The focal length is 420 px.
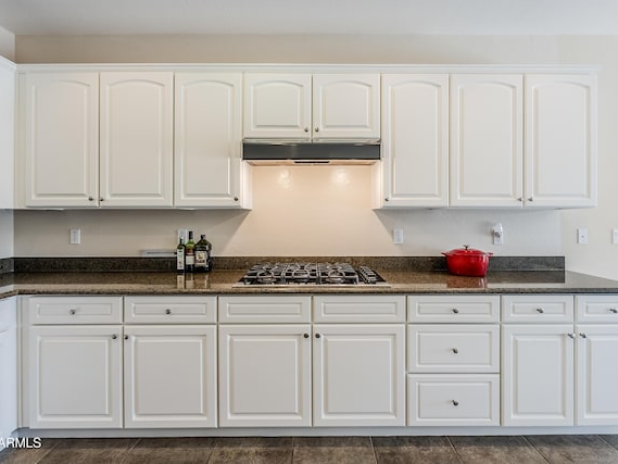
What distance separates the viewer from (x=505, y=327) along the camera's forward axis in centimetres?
232

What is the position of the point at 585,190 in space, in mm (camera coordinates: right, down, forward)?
(1733, -258, 2636)

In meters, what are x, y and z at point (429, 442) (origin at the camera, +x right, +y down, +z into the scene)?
(0.67, 1.17, 2.34)

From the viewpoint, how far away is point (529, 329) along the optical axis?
2319 mm

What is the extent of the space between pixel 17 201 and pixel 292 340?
6.35 feet

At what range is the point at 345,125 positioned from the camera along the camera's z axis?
2640 millimetres

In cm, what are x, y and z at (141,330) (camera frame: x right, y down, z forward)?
(-91, 54, 230)

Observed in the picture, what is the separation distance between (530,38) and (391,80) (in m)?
1.19

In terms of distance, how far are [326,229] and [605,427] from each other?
2018mm

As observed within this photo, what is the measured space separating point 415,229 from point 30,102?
264 centimetres

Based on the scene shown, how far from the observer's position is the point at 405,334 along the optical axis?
7.62 feet

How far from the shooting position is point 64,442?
235 cm

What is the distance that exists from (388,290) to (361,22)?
70.4 inches

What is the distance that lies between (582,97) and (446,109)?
2.77 feet

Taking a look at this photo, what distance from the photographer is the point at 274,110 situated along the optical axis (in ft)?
8.66

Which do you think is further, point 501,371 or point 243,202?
point 243,202

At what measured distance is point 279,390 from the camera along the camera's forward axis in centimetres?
232

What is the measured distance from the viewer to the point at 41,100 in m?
2.64

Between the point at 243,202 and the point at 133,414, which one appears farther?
the point at 243,202

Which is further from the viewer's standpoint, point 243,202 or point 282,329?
point 243,202

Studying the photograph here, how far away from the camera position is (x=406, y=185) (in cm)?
266
